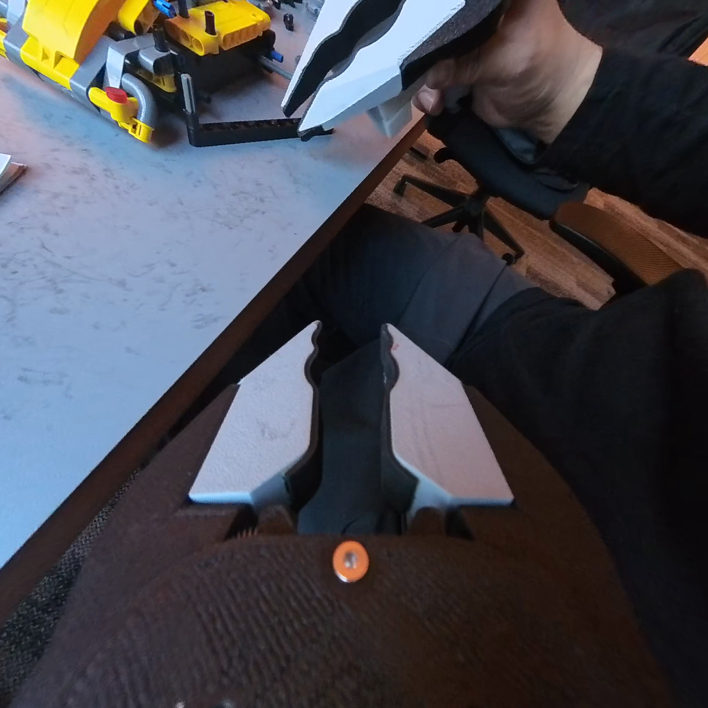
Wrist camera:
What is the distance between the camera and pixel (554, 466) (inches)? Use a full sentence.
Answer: Pixel (554, 466) has a depth from the camera of 6.1 in.
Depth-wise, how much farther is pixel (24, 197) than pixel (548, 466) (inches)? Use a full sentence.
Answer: The additional distance from the camera to pixel (24, 197), beyond pixel (548, 466), is 2.1 in.
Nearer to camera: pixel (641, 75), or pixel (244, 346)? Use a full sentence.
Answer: From the camera's viewpoint, the closer of pixel (641, 75) and pixel (244, 346) is pixel (244, 346).
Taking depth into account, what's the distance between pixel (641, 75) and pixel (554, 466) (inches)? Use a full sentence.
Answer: The vector from pixel (641, 75) to pixel (554, 466) has a length of 11.4 in.
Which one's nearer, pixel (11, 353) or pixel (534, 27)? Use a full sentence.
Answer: Out of pixel (11, 353) and pixel (534, 27), closest to the camera is pixel (11, 353).
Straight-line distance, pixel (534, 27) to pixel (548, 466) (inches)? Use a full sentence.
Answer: A string stretched from pixel (534, 27) to pixel (548, 466) would measure 10.1 in.
